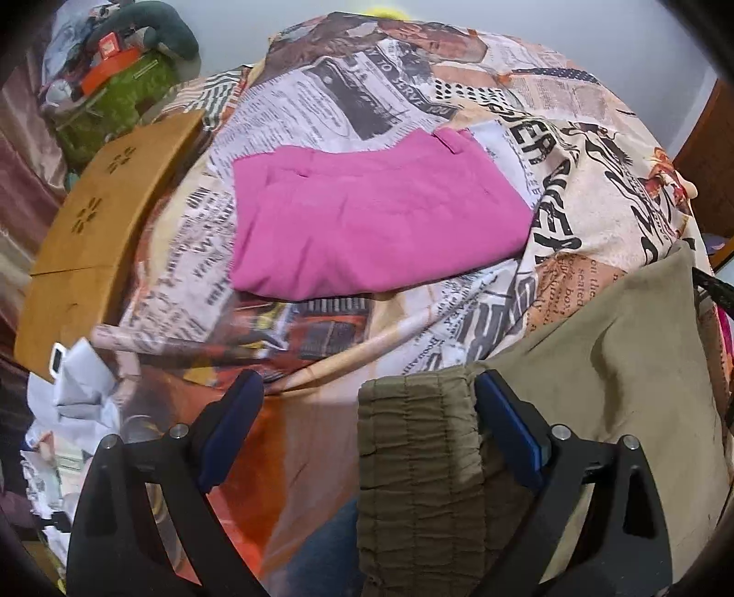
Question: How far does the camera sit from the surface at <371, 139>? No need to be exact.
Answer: 12 in

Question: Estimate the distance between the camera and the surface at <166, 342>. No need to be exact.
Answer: 5 in

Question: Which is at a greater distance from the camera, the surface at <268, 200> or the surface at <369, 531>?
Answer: the surface at <268, 200>

